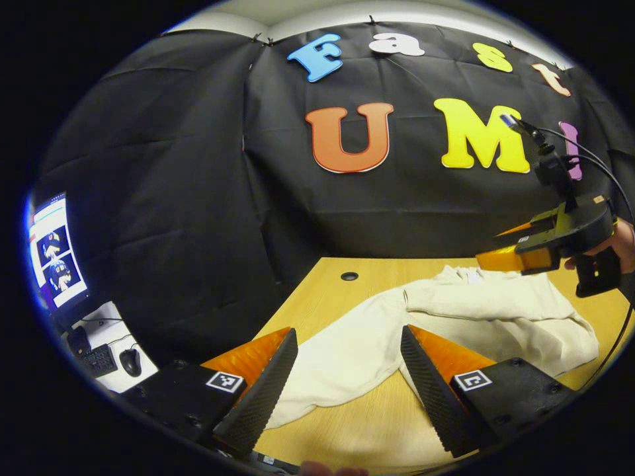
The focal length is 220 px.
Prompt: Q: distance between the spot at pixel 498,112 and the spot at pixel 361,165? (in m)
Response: about 0.566m

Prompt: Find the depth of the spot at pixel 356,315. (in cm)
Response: about 39.5cm

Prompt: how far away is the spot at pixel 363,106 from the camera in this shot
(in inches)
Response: about 22.8in

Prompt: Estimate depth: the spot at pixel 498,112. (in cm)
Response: about 38.7cm

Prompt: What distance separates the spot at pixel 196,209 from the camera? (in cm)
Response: about 64.0cm

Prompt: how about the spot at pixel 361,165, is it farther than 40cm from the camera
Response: yes

